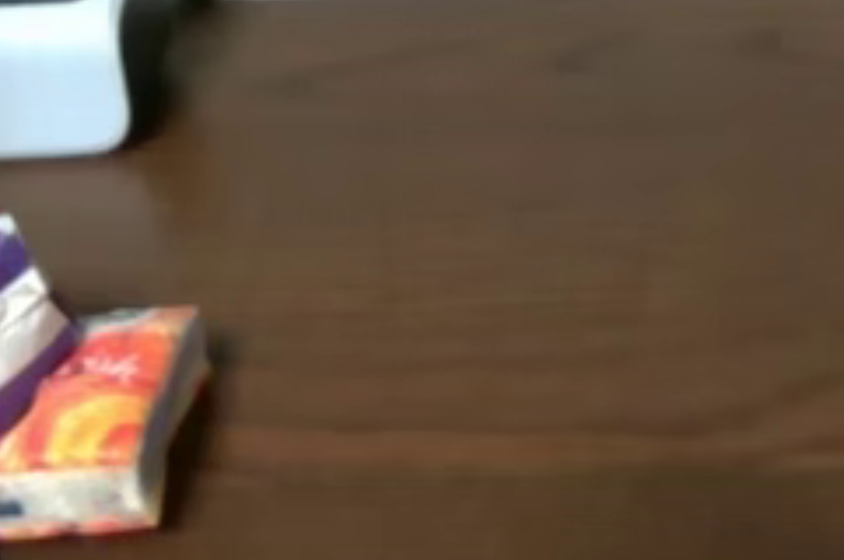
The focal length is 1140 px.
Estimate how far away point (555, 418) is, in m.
0.336
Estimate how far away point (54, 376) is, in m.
0.311
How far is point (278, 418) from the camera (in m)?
0.342
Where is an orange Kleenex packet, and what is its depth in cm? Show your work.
Pixel: (71, 477)
Opposite edges: (46, 378), (163, 483)
Span in the image = √((163 − 46)² + (483 − 378)²) = 157 px
Actual span ≈ 4.3 cm
Depth = focal length × actual span ÷ span in the image = 1140 × 4.3 ÷ 157 = 31.2 cm
